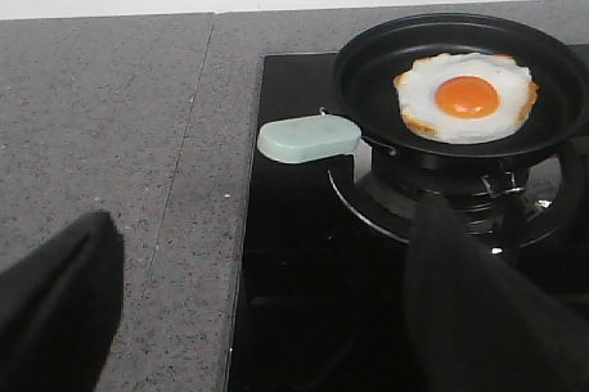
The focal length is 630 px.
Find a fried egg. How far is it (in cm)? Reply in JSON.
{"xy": [467, 98], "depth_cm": 40.8}
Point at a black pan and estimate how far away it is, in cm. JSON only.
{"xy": [561, 73], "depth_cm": 42.1}
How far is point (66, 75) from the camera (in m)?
0.619
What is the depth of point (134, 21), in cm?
70.3
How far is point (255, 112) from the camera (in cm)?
54.8
